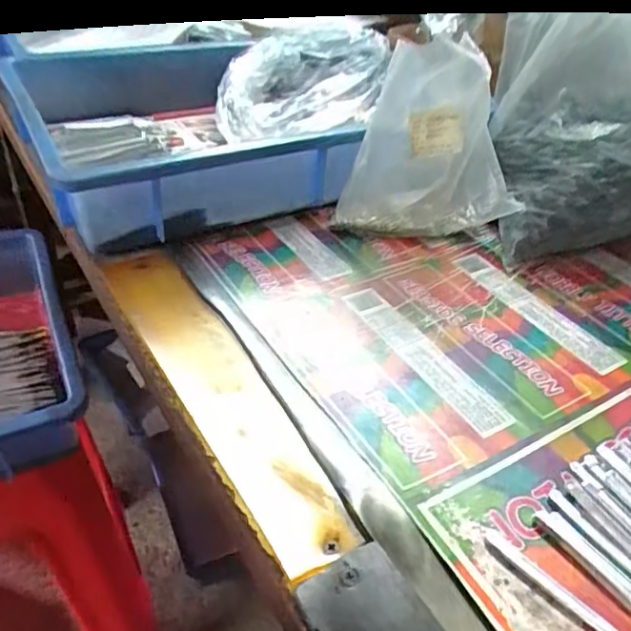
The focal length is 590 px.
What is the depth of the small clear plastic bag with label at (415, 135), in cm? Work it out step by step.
Edges: (438, 35), (438, 236)
Real size ≈ 16.8 cm
Size in pixels = 236 - 35 = 201 px
Depth = focal length × real size / size in pixels = 590 × 16.8 / 201 = 49.3 cm
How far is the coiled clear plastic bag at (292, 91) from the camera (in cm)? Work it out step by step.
Edges: (217, 91), (386, 70)
Real size ≈ 18.6 cm
Size in pixels = √((386 - 217)² + (91 - 70)²) = 170 px
Depth = focal length × real size / size in pixels = 590 × 18.6 / 170 = 64.6 cm
